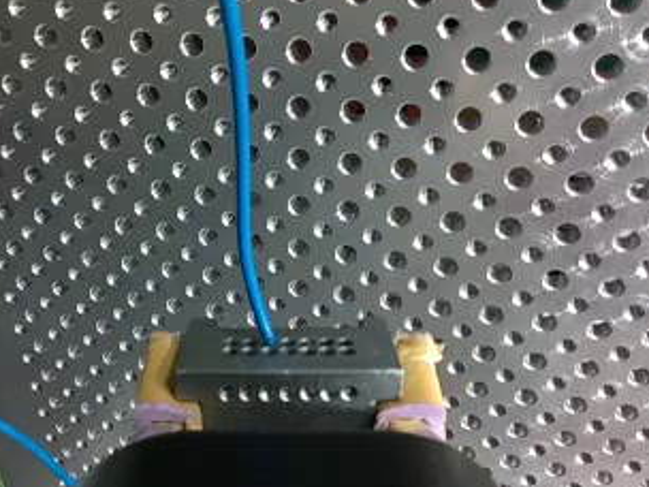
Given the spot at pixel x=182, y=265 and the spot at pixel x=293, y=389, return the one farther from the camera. spot at pixel x=182, y=265
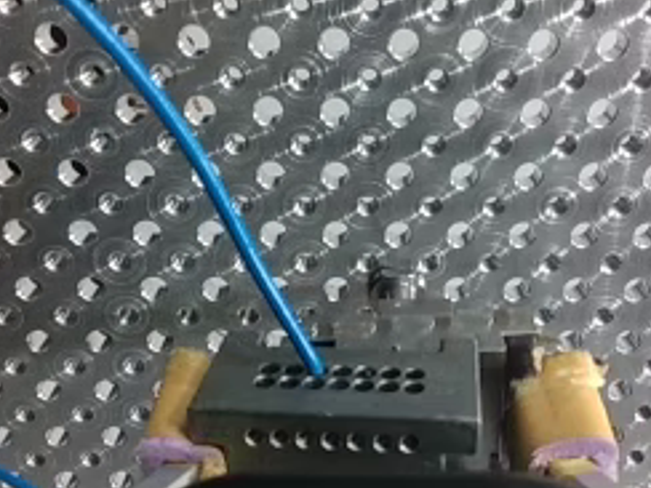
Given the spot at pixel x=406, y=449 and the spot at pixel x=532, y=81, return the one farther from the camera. spot at pixel x=532, y=81
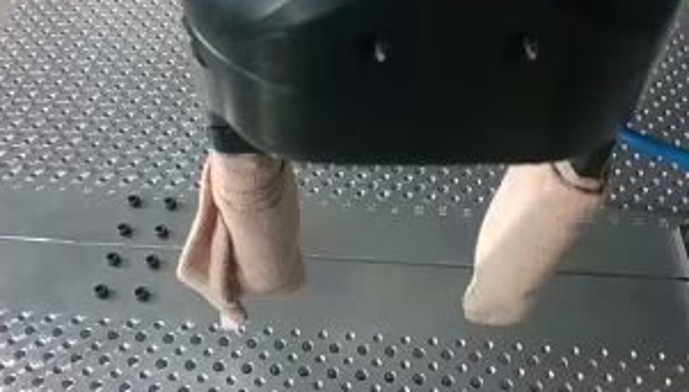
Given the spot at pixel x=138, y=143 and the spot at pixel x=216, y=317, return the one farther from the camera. spot at pixel x=138, y=143
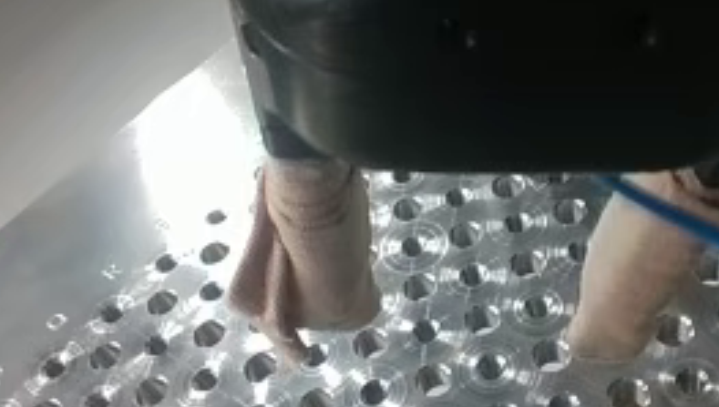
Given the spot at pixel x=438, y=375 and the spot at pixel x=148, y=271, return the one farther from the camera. spot at pixel x=148, y=271
